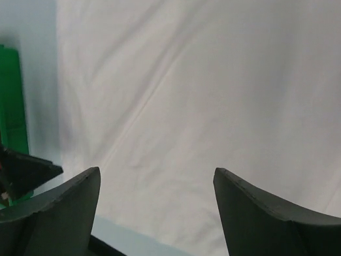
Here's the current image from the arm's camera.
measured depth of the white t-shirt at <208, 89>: 13.3 inches
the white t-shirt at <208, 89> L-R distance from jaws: right: 3.0 inches
